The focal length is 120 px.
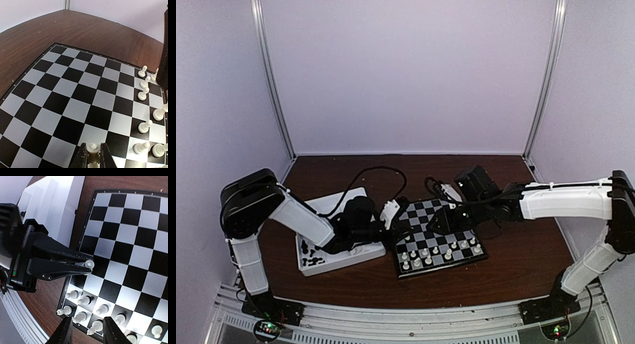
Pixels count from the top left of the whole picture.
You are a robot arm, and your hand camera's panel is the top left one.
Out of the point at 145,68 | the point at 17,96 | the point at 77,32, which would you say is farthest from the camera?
the point at 77,32

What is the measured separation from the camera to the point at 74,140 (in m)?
0.132

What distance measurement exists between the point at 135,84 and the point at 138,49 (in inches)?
7.47

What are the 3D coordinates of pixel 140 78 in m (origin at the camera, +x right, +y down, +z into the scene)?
(0.115, -0.012, 0.222)

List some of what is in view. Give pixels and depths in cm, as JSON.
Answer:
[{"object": "white pawn", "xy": [93, 147], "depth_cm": 8.4}]

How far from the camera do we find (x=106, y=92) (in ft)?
0.618

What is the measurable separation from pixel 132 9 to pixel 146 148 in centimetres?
59.0

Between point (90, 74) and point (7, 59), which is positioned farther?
point (7, 59)

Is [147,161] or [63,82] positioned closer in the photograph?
[147,161]

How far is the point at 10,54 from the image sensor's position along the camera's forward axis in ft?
0.860

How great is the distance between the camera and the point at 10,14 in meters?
0.368

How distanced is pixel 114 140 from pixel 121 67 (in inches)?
6.03

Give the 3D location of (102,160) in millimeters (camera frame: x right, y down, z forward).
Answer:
(11, 50, 66)

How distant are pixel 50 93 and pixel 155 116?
0.557 ft

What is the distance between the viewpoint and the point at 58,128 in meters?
0.141

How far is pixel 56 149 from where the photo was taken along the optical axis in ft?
0.403

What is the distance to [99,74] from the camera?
8.46 inches

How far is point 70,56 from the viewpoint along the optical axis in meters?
0.243
